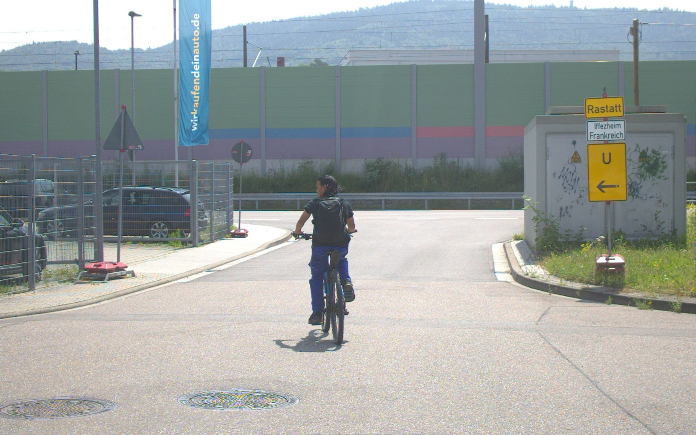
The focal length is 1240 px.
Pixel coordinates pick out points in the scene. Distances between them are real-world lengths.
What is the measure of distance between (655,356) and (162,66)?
53043 mm

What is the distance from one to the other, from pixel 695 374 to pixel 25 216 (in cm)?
1130

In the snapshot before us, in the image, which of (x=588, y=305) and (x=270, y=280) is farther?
(x=270, y=280)

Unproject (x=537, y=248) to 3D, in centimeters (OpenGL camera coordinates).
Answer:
(434, -80, -2810)

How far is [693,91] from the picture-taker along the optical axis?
58.8m

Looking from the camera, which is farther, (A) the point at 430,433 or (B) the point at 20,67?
(B) the point at 20,67

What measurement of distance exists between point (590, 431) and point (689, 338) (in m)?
5.59

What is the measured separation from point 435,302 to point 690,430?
869 centimetres

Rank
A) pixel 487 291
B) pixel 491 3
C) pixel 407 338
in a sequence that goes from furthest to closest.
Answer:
pixel 491 3, pixel 487 291, pixel 407 338

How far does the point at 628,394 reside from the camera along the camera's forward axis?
9.39 m

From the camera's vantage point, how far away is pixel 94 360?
10734 mm

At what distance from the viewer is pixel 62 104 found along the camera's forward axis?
63.3 m

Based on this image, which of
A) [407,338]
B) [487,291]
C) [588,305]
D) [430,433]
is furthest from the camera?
[487,291]

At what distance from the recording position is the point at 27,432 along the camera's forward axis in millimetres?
7650

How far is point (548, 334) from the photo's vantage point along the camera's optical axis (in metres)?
13.3

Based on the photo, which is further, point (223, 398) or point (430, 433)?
point (223, 398)

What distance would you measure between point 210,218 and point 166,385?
72.1 ft

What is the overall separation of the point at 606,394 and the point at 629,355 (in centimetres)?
235

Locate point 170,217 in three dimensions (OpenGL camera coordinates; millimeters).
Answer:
(-4429, -115, -31424)

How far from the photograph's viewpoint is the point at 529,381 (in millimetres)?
9894

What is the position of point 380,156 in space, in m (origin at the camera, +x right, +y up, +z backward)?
(1.68, 2.74, -60.86)

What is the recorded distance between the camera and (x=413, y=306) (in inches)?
632

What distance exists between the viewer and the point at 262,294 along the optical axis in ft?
58.8
